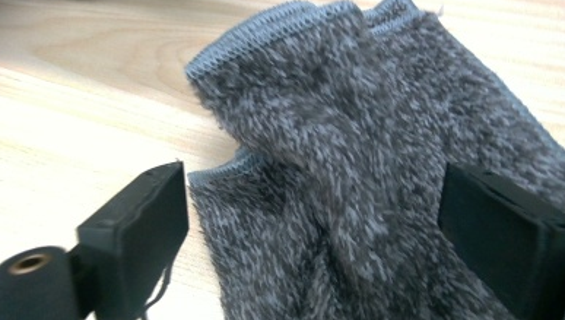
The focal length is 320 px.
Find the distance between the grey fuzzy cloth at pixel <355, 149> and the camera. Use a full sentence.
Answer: The camera is separated from the grey fuzzy cloth at pixel <355, 149> by 9.8 cm.
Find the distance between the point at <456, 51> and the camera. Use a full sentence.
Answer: The camera is separated from the point at <456, 51> by 13.2 cm.
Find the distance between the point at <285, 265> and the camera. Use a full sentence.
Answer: The camera is separated from the point at <285, 265> by 12.1 cm.
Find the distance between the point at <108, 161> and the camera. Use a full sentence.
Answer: The camera is separated from the point at <108, 161> by 15.6 cm.
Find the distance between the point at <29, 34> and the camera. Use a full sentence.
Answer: The camera is separated from the point at <29, 34> by 18.7 cm.
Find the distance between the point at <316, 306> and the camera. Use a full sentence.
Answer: The camera is separated from the point at <316, 306> by 11.4 cm.
